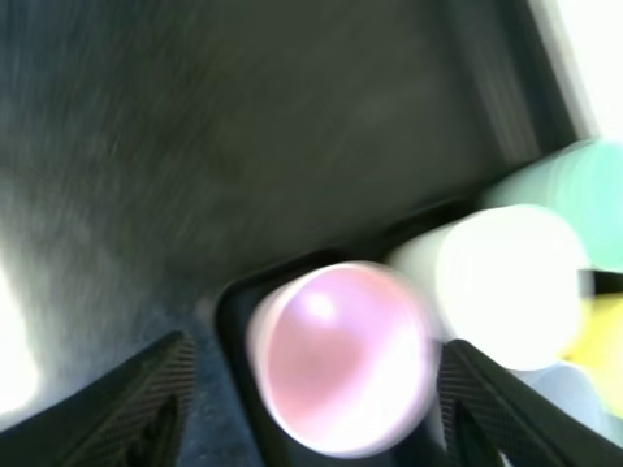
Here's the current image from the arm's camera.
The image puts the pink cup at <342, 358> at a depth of 20.5 cm.
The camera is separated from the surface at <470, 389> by 7.4 cm.
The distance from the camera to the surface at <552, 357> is 22.2 cm.
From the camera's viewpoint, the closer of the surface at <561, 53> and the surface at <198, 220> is the surface at <198, 220>.
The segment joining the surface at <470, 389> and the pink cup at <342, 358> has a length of 13.5 cm.
